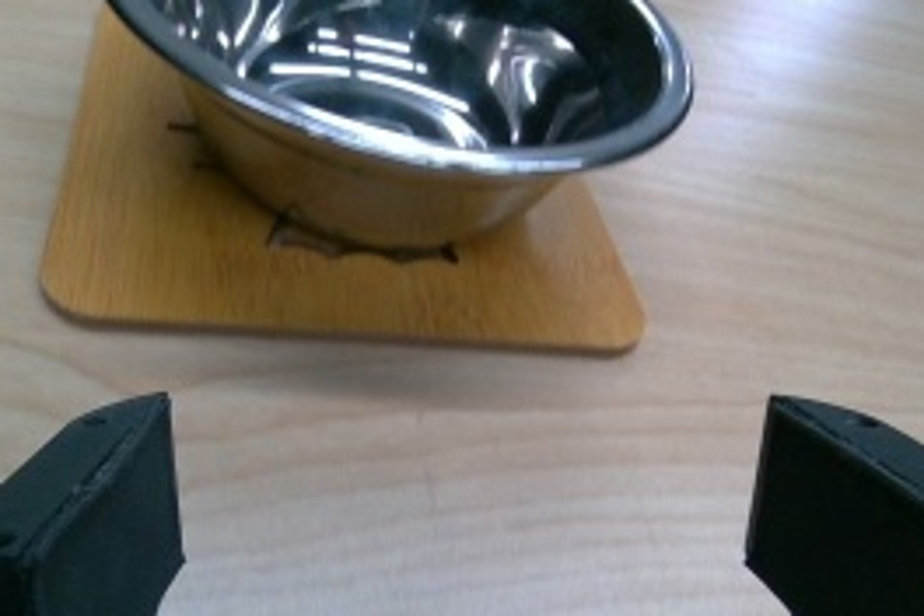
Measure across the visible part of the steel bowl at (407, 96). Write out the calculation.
Actual size ≈ 10.4 cm
Edge pixels: (194, 112), (687, 112)
Size in the image = 687 - 194 = 493 px
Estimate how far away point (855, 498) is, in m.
0.080
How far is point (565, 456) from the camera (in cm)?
16.2
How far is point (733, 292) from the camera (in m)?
0.212
